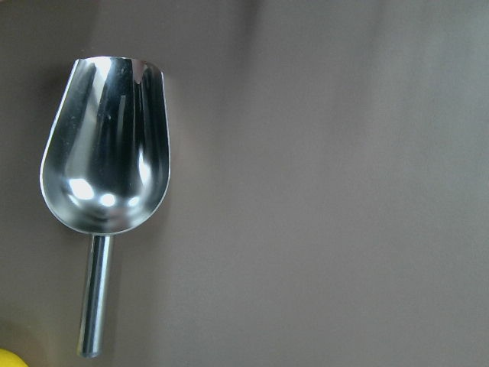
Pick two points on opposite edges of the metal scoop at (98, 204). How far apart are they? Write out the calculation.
True size ≈ 8.3 cm
Endpoints: (41, 187), (147, 219)
Size in the image = √((147 − 41)² + (219 − 187)²) = 111 px
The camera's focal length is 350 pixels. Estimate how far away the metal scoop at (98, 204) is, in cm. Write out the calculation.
Distance from the camera = focal length × true size ÷ size in the image = 350 × 8.3 ÷ 111 = 26.2 cm
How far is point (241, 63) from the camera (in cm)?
30.8
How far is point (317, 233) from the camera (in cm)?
32.9
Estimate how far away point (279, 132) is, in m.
0.317
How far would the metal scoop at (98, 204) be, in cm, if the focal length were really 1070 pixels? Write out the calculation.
Distance from the camera = focal length × true size ÷ size in the image = 1070 × 8.3 ÷ 111 = 80.0 cm
